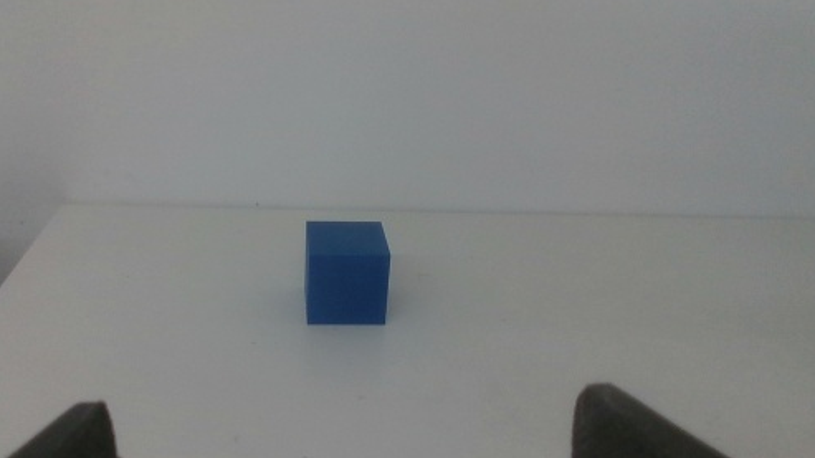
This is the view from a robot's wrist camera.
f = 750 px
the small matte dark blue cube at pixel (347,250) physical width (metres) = 0.051
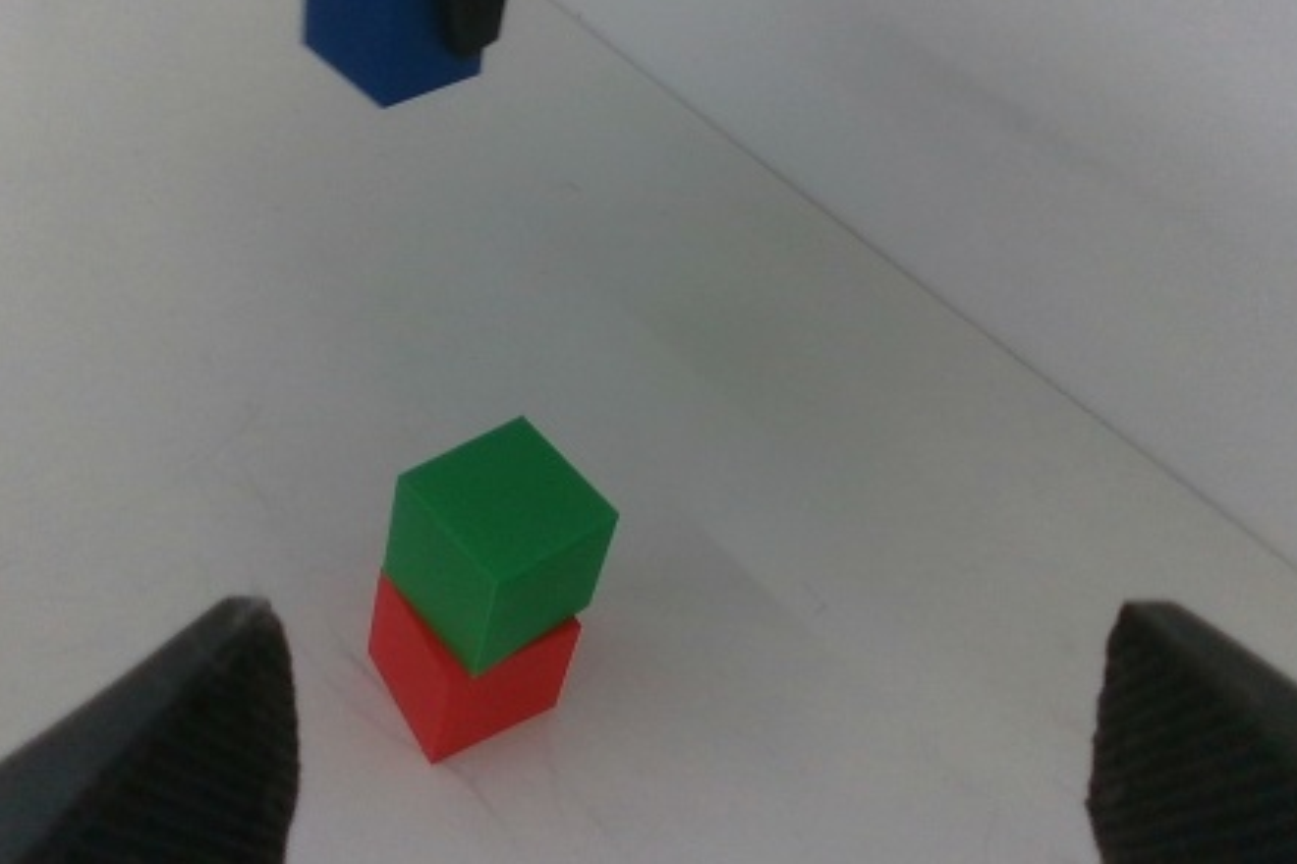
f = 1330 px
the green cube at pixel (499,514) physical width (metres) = 0.070
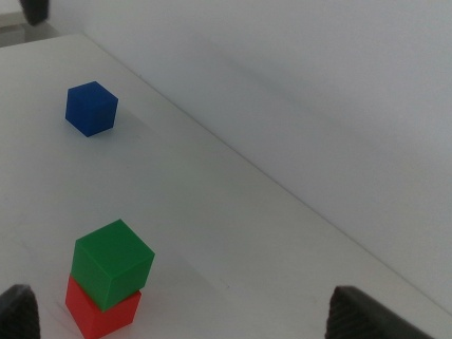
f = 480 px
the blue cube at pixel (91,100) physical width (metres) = 0.070
